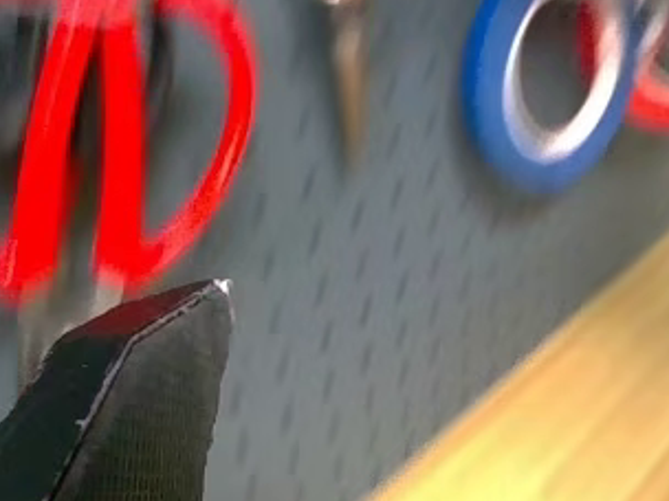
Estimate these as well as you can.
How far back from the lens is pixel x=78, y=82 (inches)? 8.4
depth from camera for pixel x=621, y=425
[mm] 443
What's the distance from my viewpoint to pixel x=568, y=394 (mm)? 465
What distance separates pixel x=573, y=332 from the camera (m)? 0.508
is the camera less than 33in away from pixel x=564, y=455 yep
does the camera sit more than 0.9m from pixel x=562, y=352 nope
